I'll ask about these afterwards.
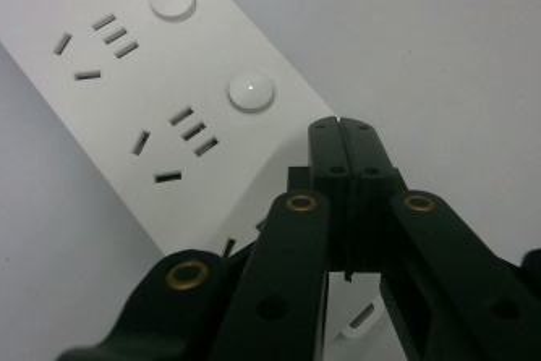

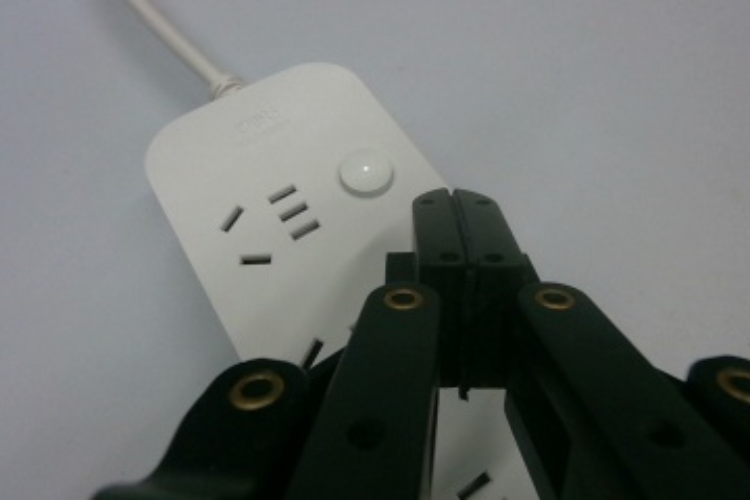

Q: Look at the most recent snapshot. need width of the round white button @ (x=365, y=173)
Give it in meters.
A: About 0.014 metres across.
